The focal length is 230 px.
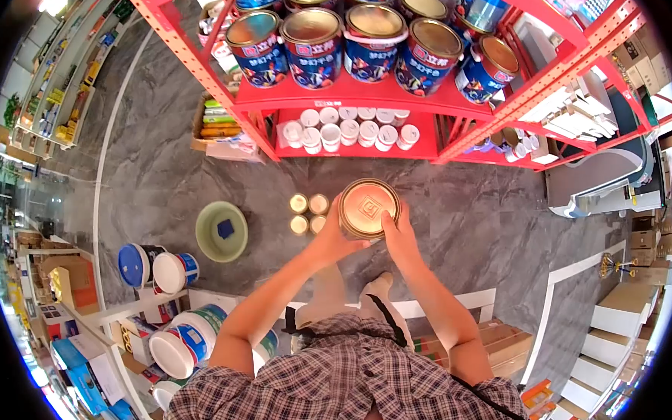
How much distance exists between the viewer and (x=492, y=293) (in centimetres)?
146.8

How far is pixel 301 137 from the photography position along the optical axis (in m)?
1.186

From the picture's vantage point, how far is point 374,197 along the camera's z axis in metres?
0.426

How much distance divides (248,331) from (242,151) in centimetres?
117.1

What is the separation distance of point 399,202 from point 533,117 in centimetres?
83.7

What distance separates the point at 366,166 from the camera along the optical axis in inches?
58.44

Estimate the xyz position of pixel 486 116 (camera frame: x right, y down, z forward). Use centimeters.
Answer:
(65.8, -39.4, 79.2)

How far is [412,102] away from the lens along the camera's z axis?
1151 millimetres

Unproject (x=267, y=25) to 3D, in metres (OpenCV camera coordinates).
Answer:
(-0.236, -0.617, 0.573)

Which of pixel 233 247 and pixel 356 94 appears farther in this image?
pixel 233 247

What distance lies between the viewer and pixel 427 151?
1389 millimetres

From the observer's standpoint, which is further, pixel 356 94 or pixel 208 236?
pixel 208 236

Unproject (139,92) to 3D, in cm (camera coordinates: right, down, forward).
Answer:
(-227.4, -129.4, 167.3)

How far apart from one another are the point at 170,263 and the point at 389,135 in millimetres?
1527

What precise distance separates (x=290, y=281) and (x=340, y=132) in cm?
96.7

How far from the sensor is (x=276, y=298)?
37.4 centimetres

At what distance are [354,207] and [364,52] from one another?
0.527 metres

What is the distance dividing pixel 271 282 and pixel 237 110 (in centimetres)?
67.9

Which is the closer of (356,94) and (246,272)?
(356,94)

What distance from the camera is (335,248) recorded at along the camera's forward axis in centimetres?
39.9

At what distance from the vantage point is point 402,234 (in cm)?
38.6
